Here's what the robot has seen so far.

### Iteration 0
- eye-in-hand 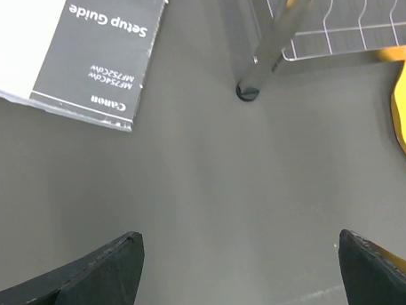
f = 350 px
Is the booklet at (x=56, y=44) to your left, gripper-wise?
yes

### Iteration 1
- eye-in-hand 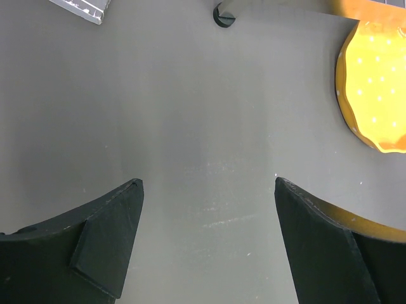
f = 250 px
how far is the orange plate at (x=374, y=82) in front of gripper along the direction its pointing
0.213 metres

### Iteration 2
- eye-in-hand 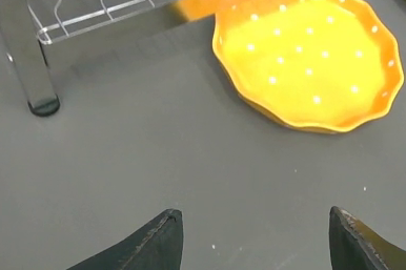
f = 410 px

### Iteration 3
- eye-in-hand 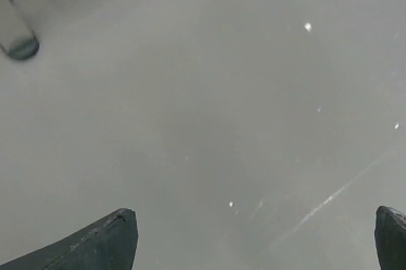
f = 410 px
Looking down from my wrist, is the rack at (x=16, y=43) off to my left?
yes
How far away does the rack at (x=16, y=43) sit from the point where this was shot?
0.271 metres
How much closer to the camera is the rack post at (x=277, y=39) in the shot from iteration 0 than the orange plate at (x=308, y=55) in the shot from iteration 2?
0.155 metres

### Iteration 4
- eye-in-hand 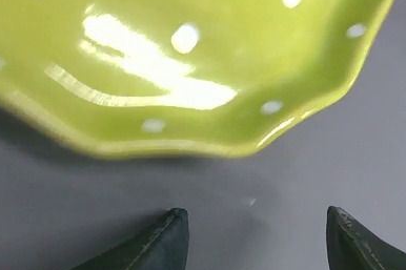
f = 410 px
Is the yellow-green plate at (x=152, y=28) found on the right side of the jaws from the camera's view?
no
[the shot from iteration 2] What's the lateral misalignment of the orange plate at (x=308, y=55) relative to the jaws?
0.054 metres to the right
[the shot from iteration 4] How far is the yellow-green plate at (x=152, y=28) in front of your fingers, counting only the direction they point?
0.046 metres
